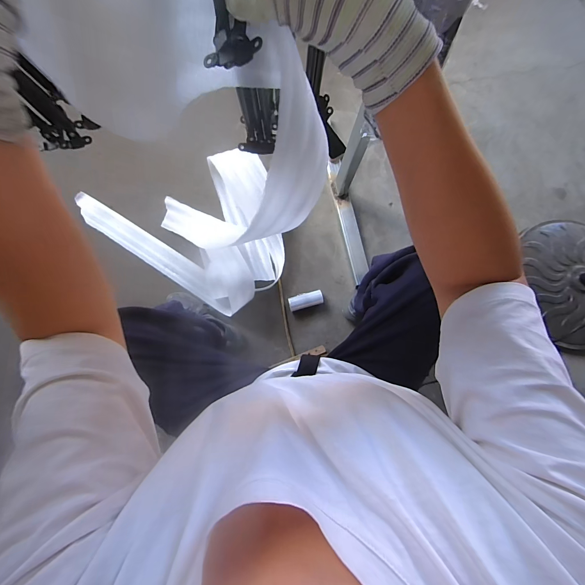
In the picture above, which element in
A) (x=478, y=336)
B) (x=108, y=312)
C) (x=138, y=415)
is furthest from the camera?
(x=108, y=312)

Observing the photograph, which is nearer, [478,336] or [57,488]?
[57,488]

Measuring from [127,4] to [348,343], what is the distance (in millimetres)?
513

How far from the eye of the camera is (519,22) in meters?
1.038

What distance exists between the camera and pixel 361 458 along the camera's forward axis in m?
0.202

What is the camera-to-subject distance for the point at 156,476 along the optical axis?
0.204 meters

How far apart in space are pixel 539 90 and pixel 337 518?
5.294 ft

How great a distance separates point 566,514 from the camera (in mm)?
145

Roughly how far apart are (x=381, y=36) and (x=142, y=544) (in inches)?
11.91

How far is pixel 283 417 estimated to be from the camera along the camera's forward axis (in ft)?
0.753

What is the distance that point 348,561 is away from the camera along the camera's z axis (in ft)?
0.486

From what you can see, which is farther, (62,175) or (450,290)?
(62,175)

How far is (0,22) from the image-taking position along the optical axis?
15.1 centimetres

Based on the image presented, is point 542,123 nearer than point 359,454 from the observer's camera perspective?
No

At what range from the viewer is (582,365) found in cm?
91.0

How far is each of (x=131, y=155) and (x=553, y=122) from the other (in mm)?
1456

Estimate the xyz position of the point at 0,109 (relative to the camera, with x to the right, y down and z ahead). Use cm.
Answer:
(-16.3, -10.3, 16.4)

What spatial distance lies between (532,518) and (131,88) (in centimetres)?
32.8

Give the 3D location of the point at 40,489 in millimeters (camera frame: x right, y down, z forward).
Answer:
(-144, 113, 168)

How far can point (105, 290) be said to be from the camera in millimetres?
278

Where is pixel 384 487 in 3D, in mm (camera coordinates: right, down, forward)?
(56, 119, 178)

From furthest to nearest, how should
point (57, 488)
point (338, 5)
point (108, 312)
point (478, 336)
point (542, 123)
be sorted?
point (542, 123), point (108, 312), point (478, 336), point (57, 488), point (338, 5)

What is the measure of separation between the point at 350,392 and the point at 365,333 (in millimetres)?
275
